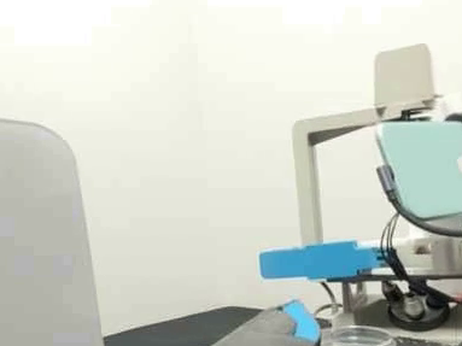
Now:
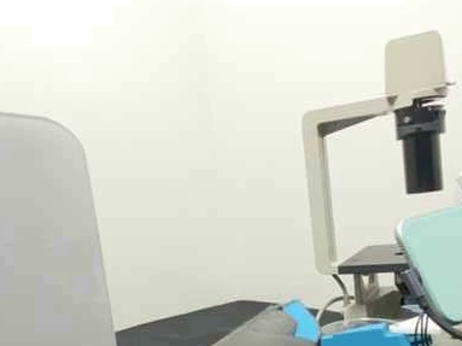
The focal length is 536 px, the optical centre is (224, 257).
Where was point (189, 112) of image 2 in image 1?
[181, 119]
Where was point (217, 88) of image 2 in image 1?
[209, 95]
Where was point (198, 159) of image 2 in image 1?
[189, 166]
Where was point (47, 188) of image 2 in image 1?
[38, 194]
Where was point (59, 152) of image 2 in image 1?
[50, 158]
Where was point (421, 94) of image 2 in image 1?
[409, 106]
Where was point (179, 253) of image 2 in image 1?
[168, 259]
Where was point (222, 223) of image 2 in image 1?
[212, 230]
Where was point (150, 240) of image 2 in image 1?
[140, 245]
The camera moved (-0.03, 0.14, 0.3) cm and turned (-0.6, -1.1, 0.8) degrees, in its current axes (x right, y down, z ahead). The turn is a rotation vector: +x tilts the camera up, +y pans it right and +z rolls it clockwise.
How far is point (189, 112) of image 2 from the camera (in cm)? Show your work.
In image 1: (181, 119)
Lens distortion: small
Corrected for the turn = (181, 119) rotated by (0.6, 1.1, -0.8) degrees = (189, 114)
Shift in y = 114 - 112 = 2 px, too small to triangulate
Depth ≈ 123.5 cm
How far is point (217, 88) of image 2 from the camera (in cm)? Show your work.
In image 1: (209, 95)
Lens distortion: small
Corrected for the turn = (209, 95) rotated by (0.6, 1.1, -0.8) degrees = (217, 89)
Shift in y = 89 - 88 = 1 px, too small to triangulate
Depth ≈ 124.4 cm
